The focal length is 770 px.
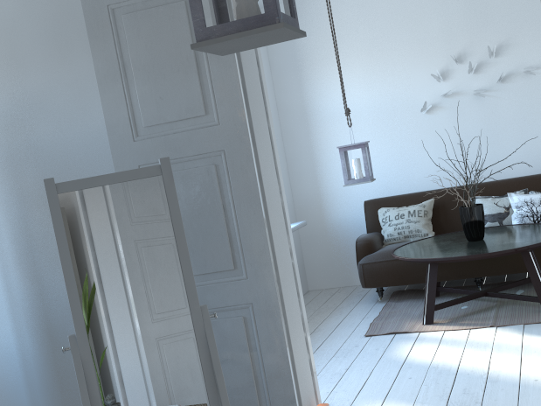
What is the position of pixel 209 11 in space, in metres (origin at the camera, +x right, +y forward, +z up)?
(-0.14, 1.82, 0.44)

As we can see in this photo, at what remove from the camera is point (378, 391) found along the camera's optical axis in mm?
4384

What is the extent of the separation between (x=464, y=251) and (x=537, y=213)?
123cm

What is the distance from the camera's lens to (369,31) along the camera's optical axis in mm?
7333

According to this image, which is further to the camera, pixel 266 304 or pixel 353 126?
pixel 353 126

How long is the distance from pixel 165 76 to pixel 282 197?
32.4 inches

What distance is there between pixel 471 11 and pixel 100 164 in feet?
14.3

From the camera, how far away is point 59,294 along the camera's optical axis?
4048mm

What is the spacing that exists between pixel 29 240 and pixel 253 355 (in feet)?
4.56

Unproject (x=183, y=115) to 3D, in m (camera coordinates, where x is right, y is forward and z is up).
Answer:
(-0.40, 3.55, 0.40)

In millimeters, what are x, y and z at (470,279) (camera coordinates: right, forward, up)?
(1791, 7004, -689)

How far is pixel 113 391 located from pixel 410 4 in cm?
530

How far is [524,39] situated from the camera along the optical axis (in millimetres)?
6923

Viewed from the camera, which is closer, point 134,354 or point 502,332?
point 134,354

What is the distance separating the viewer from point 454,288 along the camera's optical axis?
629 cm

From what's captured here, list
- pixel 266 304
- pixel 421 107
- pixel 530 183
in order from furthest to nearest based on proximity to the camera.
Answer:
1. pixel 421 107
2. pixel 530 183
3. pixel 266 304

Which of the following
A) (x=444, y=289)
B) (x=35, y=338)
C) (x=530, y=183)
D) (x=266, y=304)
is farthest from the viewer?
(x=530, y=183)

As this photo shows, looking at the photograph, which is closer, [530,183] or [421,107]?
[530,183]

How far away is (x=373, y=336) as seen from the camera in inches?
221

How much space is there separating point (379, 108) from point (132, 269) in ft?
15.8

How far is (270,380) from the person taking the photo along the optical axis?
3.60 metres

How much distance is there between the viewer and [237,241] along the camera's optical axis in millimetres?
3572

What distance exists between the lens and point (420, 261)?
5.58 m
